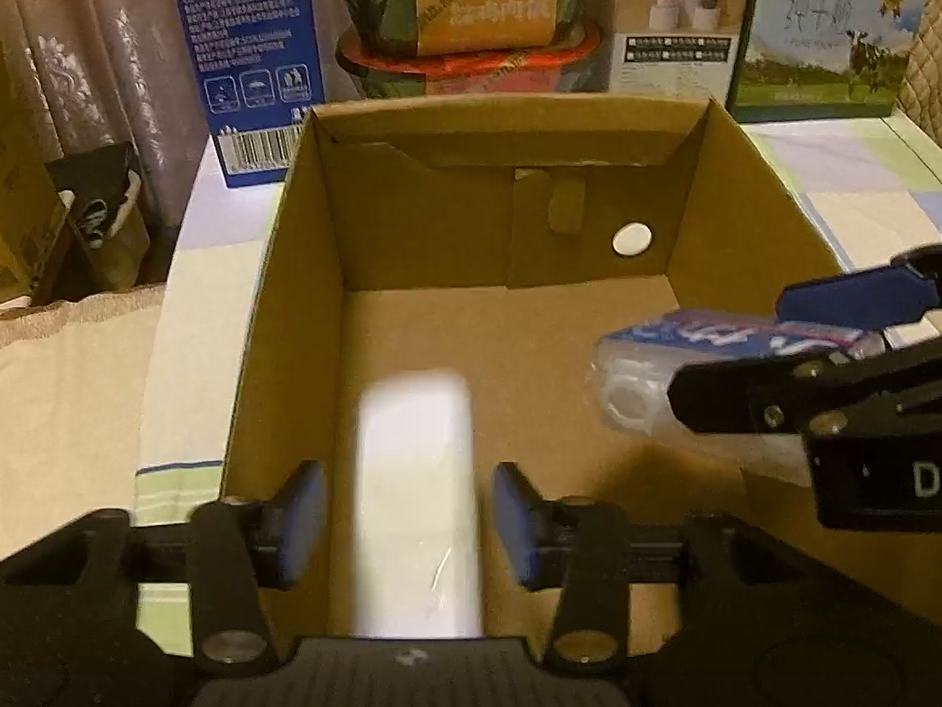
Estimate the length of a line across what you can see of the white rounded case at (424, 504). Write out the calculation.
Actual size ≈ 5.5 cm
Opposite edges: (353, 504), (477, 504)
Apparent size = 477 - 353 = 124 px
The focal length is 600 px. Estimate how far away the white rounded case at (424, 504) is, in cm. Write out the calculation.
Depth = focal length × actual size / apparent size = 600 × 5.5 / 124 = 26.6 cm
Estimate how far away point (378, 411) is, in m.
0.297
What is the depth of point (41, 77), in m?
1.248
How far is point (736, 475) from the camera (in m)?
0.267
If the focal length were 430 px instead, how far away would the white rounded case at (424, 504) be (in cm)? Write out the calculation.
Depth = focal length × actual size / apparent size = 430 × 5.5 / 124 = 19.1 cm
